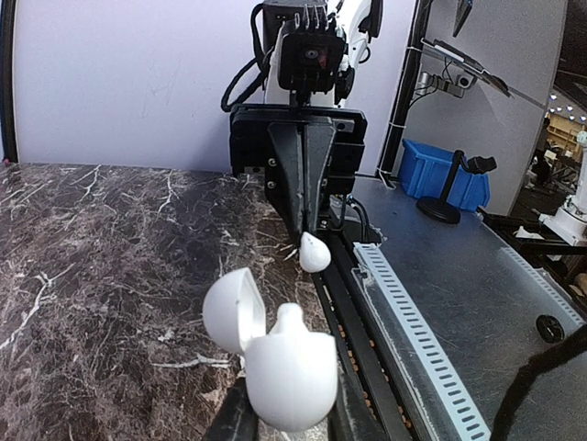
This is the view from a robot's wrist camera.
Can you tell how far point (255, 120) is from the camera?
19.8 centimetres
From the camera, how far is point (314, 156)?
18.8 centimetres
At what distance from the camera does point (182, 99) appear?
65.4 centimetres
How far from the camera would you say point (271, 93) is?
21.5 centimetres
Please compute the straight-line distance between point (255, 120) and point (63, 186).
51.0 centimetres
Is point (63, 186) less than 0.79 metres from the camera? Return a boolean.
True
